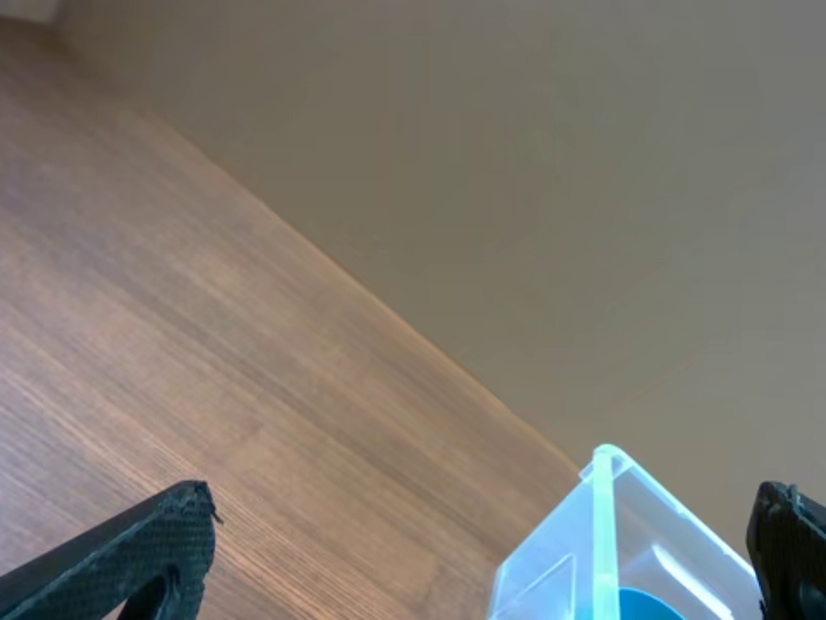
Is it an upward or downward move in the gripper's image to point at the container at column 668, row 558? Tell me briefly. Down, in the camera frame.
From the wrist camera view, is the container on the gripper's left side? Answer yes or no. no
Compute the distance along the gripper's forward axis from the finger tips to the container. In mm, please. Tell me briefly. Roughly 239 millimetres.
